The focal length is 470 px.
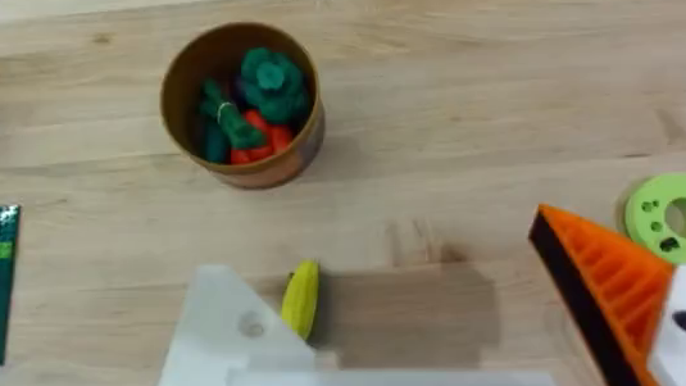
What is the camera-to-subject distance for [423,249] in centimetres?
45.8

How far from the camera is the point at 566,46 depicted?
513 mm

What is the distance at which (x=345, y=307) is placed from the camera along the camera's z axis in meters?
0.445

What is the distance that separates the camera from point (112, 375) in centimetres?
43.3

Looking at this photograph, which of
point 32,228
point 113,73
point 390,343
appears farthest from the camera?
point 113,73

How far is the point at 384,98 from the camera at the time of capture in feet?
1.652

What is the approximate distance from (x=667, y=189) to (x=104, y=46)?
23.80 inches

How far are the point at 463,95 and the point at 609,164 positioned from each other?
0.158m

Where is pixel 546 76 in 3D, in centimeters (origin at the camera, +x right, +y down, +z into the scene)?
(21.3, -12.2, 50.5)

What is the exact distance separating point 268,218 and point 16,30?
38.9 centimetres

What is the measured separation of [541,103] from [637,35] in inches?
5.14

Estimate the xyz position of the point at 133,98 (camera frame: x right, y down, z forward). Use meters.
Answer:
(-0.233, -0.106, 0.512)

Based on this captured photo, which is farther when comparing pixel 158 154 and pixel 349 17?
pixel 349 17

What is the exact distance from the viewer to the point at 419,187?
475 millimetres

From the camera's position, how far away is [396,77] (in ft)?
1.671

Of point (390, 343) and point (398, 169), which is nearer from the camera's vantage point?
point (390, 343)

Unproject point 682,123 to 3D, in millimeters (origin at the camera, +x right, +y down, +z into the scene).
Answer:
(339, -69, 486)

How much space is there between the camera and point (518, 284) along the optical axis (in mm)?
447

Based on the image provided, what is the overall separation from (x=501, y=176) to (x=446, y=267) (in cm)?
10.9

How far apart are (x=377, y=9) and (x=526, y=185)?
25.2 cm

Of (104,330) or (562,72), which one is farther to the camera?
(562,72)

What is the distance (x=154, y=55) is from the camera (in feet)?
1.725

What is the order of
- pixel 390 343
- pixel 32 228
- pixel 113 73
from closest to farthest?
pixel 390 343 → pixel 32 228 → pixel 113 73
